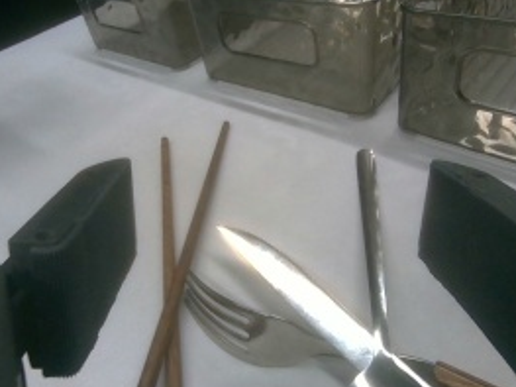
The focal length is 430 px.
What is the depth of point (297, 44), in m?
0.28
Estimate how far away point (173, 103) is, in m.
0.34
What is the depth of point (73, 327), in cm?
7.0
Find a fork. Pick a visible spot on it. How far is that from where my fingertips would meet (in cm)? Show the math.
Where the fingertips would meet: pixel (272, 180), depth ≈ 11.2 cm
Fork: pixel (263, 338), depth ≈ 17.4 cm
Ahead = object depth - fingertip depth = 17.4 - 11.2 = 6.2 cm
Right of the fingertips ≈ 0.1 cm
Down from the fingertips ≈ 6.8 cm
Straight-line distance = √(ahead² + right² + down²) = √(6.2² + 0.1² + 6.8²) = 9.2 cm
